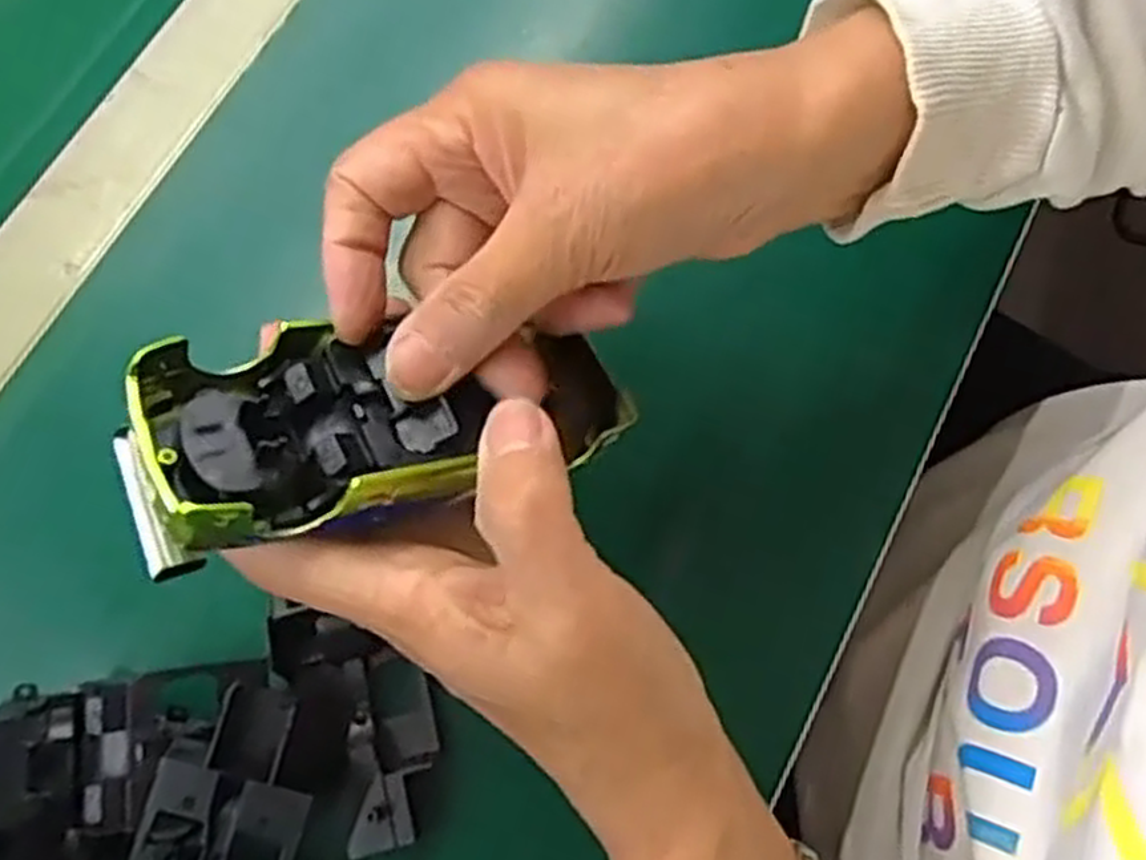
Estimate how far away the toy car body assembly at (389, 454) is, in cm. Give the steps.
Edges: (119, 474), (591, 345)
Real span ≈ 13.0 cm
Span in the image = √((591 − 119)² + (474 − 345)²) = 489 px
Focal length ≈ 990 px
Distance = focal length × real span / span in the image = 990 × 13.0 / 489 = 26.3 cm
